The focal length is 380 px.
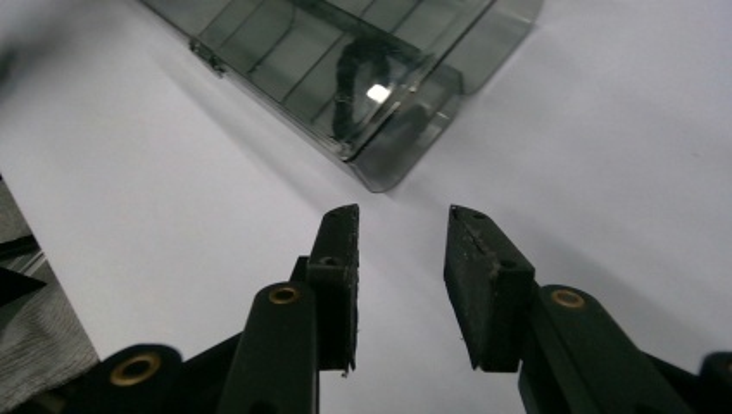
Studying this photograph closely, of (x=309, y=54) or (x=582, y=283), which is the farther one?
(x=309, y=54)

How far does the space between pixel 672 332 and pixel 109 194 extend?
0.285 m

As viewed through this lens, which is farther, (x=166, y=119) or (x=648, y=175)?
(x=166, y=119)

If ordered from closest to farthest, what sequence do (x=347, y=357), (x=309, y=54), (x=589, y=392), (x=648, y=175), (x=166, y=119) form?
(x=589, y=392) → (x=347, y=357) → (x=648, y=175) → (x=309, y=54) → (x=166, y=119)

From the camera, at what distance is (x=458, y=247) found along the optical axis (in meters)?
0.090

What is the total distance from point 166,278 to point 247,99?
109 millimetres

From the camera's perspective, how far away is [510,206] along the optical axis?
15.6 cm

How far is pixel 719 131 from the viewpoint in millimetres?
142

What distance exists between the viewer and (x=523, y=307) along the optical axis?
7.0 centimetres

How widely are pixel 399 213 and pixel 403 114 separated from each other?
48mm

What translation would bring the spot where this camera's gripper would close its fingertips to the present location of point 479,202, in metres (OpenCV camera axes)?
(0.040, -0.008, 0.048)

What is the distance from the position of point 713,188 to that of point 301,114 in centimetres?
17.9

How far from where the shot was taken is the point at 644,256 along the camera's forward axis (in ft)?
0.447

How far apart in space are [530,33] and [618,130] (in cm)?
6.3

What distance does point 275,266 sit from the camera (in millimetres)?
179

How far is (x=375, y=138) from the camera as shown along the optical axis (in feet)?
0.440

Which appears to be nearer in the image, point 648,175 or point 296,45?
point 648,175

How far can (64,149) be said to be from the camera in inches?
10.11

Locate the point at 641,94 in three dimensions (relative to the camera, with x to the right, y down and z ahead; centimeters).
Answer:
(11.5, -4.7, 15.5)

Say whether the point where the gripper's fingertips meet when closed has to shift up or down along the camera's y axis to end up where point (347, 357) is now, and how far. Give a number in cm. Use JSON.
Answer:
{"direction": "down", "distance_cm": 2.3}

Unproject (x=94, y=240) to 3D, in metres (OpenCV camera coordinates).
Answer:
(-0.161, 0.020, 0.220)

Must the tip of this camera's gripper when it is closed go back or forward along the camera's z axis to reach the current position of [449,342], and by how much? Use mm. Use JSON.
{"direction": "forward", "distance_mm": 34}

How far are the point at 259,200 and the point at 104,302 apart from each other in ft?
0.342

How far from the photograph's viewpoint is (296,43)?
0.219 meters

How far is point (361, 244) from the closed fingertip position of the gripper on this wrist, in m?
0.059

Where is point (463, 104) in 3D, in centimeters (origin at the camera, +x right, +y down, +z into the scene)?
(4.7, -4.9, 17.8)

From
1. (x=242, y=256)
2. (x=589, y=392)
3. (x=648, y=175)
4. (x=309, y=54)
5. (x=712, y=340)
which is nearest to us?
(x=589, y=392)
